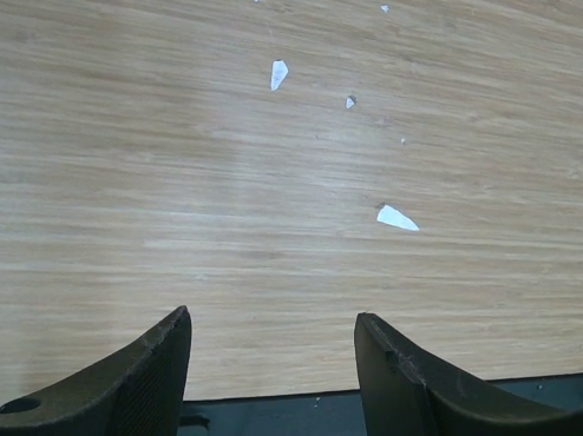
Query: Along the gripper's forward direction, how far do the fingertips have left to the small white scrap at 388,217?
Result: The forward offset of the small white scrap at 388,217 from the gripper's fingertips along the tool axis is 5.6 in.
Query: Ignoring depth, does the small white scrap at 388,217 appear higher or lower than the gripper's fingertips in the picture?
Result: The small white scrap at 388,217 is higher in the picture.
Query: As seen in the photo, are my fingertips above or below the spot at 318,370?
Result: In the photo, the fingertips are above the spot at 318,370.
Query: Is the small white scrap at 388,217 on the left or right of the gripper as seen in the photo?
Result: The lateral correction needed for the small white scrap at 388,217 is to the right.
